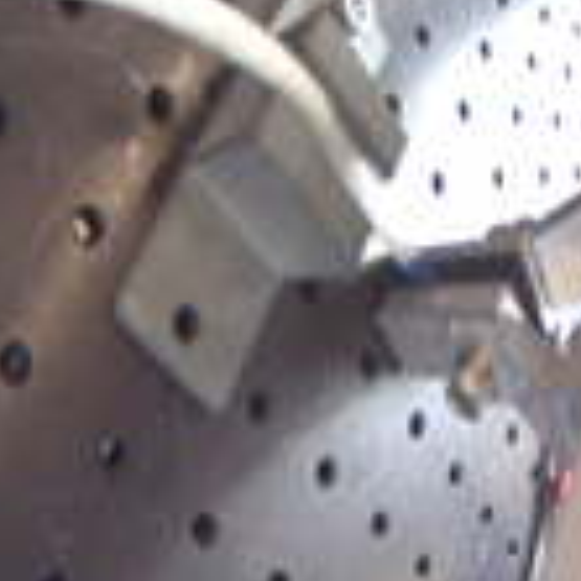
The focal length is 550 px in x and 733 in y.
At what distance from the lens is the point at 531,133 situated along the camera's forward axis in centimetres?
19.8

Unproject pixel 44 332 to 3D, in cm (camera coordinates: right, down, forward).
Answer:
(-4.6, 0.6, 9.6)

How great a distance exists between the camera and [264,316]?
12.1cm

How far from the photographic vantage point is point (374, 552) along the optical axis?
0.146 m

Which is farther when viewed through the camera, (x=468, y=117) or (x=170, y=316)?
(x=468, y=117)

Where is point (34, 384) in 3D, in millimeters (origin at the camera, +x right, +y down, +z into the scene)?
(-48, 13, 95)

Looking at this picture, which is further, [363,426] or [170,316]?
[363,426]

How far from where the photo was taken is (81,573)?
0.099m

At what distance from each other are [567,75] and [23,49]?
0.228 metres

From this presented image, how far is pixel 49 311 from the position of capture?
97 mm

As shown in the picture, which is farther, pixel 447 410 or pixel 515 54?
pixel 515 54

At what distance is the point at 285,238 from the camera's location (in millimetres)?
110

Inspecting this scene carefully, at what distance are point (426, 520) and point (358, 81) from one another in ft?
0.342

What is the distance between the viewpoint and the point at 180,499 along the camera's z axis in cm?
11.2

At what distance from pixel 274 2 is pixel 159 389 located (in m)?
0.074

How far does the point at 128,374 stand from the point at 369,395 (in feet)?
0.217

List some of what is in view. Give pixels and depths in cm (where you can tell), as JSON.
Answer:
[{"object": "cable", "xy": [264, 70]}, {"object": "grey block fixture", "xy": [222, 243], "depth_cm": 11.5}]

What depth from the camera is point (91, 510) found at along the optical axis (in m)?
0.101
